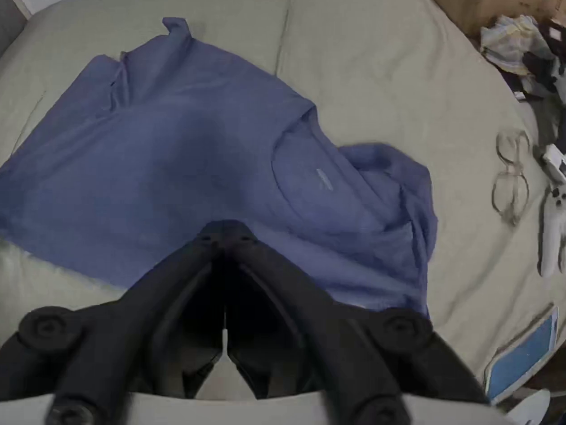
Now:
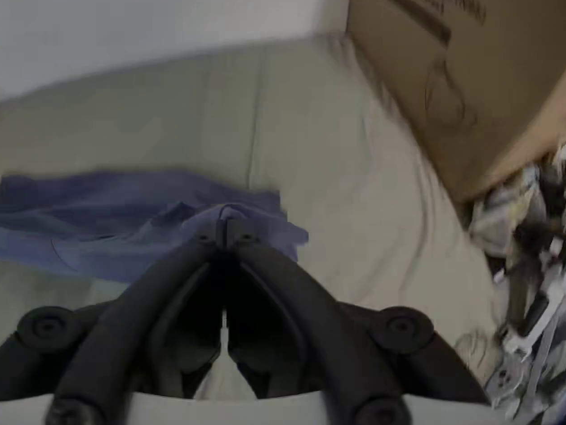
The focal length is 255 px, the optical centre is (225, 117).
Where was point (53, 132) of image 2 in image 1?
[111, 0]
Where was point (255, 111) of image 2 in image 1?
out of view
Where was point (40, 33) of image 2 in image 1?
out of view
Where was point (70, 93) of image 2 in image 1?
out of view
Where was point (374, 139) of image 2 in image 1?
out of view
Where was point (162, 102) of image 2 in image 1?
out of view
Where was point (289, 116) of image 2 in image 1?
out of view
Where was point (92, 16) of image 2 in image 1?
out of view
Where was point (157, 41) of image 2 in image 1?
out of view
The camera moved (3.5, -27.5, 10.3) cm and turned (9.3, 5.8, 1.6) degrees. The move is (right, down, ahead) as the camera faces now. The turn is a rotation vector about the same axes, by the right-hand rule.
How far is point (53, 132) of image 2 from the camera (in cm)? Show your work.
Same point in image 1: (111, 0)
Lens distortion: too large to triangulate
Estimated depth: about 58.6 cm
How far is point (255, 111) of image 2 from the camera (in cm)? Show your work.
Same point in image 1: out of view, so can't triangulate
Estimated depth: about 52.4 cm
